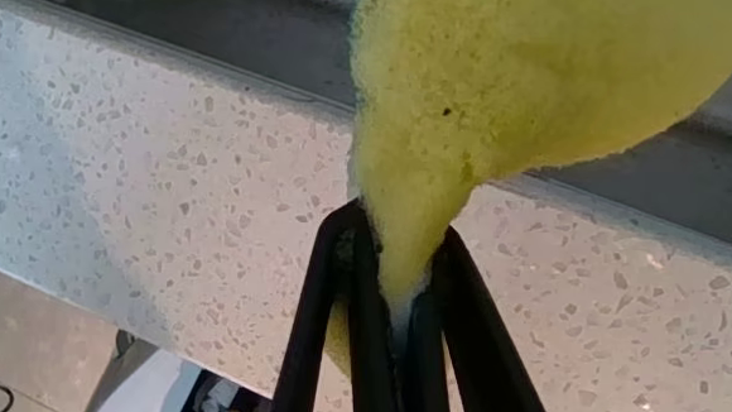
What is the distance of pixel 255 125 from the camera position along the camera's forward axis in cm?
26.1

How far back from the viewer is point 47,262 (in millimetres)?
297

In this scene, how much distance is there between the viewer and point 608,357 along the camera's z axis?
0.799 feet

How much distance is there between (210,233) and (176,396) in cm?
85.1

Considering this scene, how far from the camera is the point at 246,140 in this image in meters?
0.263

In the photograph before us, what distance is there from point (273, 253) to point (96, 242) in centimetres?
7.0

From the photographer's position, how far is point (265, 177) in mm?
264

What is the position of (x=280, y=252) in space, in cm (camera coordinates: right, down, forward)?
(-2.9, 1.6, 26.7)

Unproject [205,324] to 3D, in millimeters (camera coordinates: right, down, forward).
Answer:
(-58, 42, 282)

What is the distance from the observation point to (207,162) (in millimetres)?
268

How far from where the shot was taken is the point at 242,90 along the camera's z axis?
261 mm

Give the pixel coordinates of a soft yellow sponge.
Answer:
(547, 10)

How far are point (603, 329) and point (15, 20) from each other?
0.221 meters

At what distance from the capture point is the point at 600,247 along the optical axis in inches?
9.40

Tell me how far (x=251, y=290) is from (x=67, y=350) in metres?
1.287
